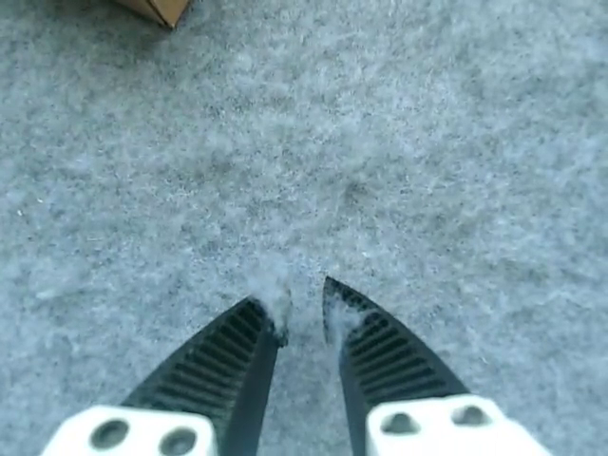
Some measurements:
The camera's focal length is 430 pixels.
distance camera to the spot at (194, 285): 13.9cm
distance from camera to the spot at (163, 234): 14.2cm
the spot at (185, 217) depth (from camera): 14.1cm
